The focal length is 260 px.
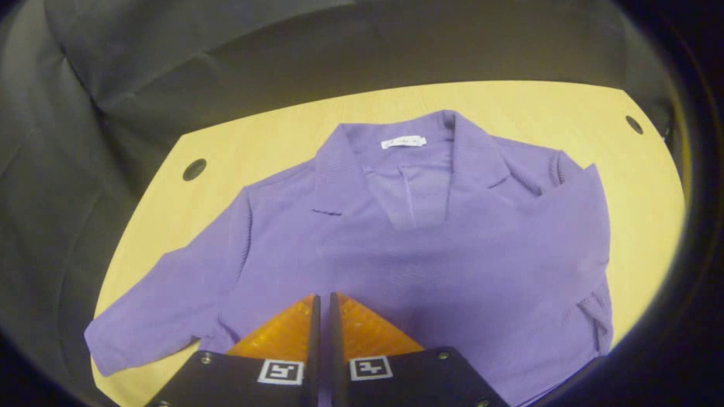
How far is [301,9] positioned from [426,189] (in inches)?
14.26

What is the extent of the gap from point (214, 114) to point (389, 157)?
43.6cm

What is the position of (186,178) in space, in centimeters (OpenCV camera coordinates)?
(-30.8, -4.6, 35.7)

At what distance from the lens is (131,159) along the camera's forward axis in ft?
2.163

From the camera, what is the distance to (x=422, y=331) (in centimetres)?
16.8

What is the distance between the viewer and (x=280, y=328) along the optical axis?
0.102m

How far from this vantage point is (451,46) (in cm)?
33.0

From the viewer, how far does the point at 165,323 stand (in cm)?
18.7

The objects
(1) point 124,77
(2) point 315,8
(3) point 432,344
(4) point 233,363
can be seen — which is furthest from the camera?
(1) point 124,77

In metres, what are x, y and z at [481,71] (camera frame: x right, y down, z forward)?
(0.241, -0.270, 0.370)

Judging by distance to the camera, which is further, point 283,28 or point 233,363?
point 283,28

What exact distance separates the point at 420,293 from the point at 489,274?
6.2cm

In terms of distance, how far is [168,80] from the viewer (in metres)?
0.370

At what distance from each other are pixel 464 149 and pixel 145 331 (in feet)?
1.509

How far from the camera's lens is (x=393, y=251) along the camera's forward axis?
21.8 cm

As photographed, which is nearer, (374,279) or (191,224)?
(374,279)

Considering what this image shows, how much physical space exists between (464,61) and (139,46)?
2.312 feet

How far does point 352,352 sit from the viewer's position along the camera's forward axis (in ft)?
0.278

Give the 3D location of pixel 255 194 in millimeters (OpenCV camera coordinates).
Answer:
(-130, -11, 285)

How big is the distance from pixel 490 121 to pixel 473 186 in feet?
0.532

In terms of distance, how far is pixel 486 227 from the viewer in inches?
8.42

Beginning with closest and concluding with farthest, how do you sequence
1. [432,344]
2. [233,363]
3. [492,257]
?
1. [233,363]
2. [432,344]
3. [492,257]
